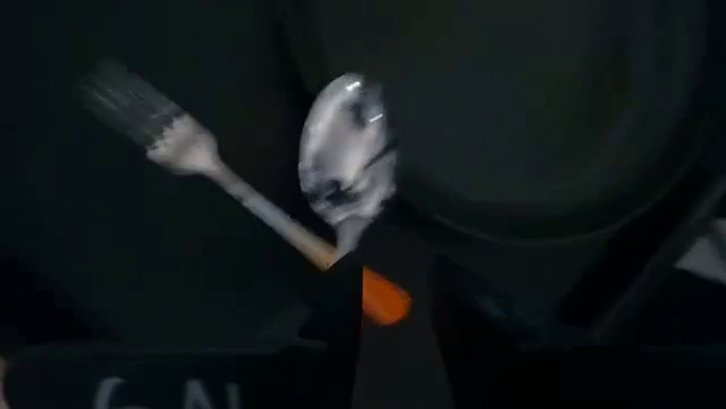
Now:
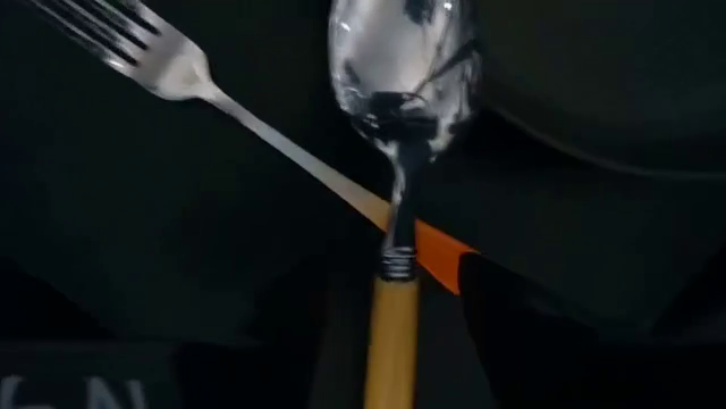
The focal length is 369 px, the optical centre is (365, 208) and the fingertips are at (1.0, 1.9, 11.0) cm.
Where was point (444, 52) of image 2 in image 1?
[375, 147]
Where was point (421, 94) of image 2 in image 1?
[360, 178]
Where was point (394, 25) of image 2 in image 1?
[345, 131]
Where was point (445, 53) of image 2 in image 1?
[376, 148]
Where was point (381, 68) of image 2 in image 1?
[336, 160]
